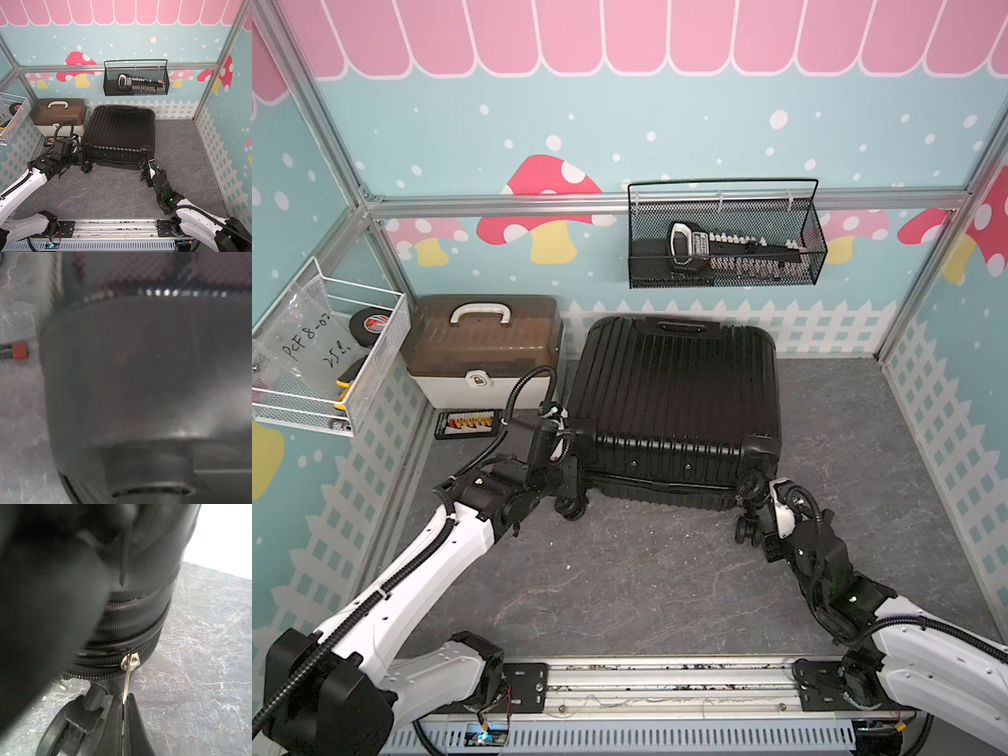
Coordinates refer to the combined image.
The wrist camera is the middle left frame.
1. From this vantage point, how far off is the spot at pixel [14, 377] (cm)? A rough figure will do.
30
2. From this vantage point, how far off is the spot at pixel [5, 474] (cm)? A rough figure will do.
26
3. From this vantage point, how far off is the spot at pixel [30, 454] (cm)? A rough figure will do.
27
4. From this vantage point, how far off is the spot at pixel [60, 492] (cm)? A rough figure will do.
26
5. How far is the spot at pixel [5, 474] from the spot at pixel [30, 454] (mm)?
24
